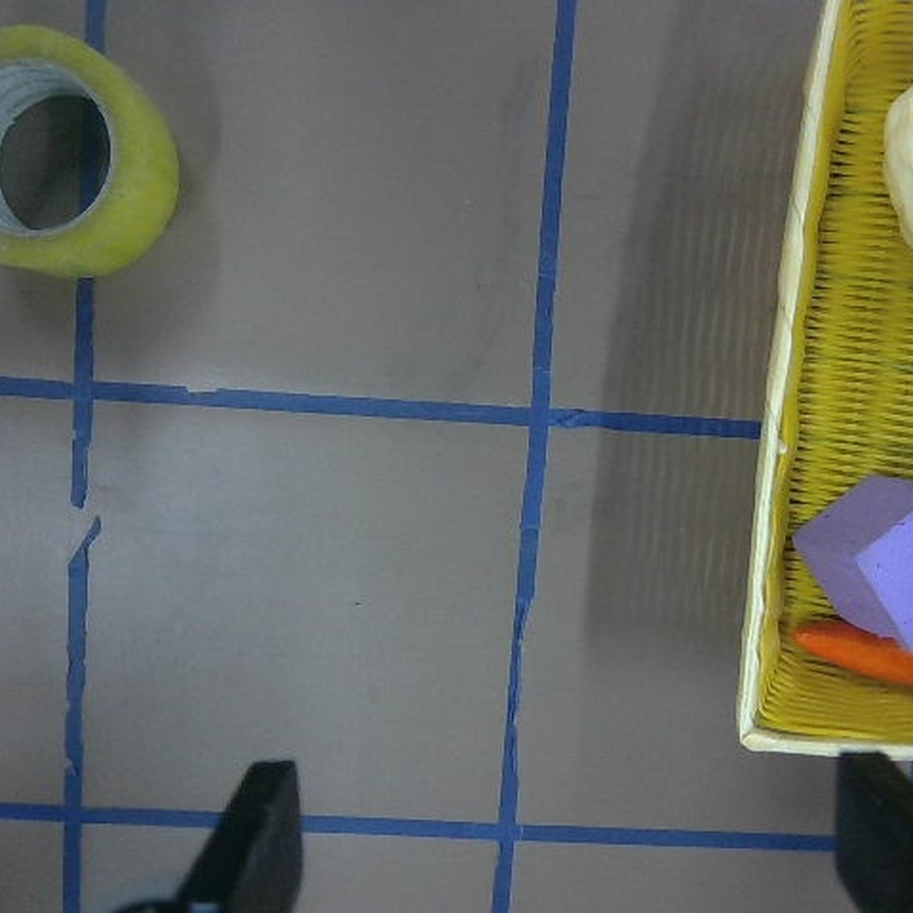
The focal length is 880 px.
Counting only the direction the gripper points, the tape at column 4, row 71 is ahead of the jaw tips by 27.3 centimetres.
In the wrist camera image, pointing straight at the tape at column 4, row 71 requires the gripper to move up.
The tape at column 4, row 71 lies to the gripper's left.
